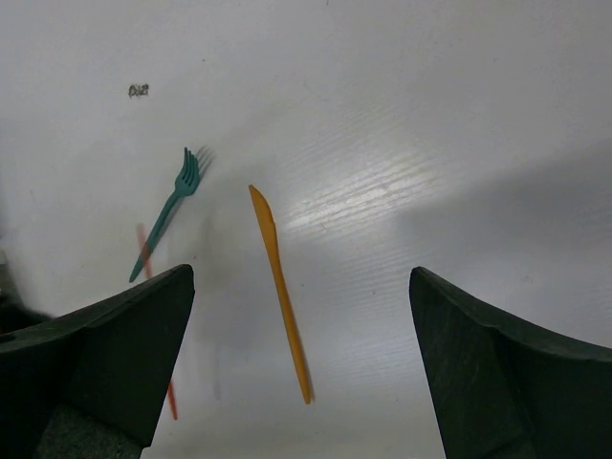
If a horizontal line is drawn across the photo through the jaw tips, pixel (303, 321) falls below it.
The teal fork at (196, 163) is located 22.0 cm from the end effector's fingertips.
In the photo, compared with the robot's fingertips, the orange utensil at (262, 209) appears higher.
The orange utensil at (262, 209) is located 17.0 cm from the end effector's fingertips.
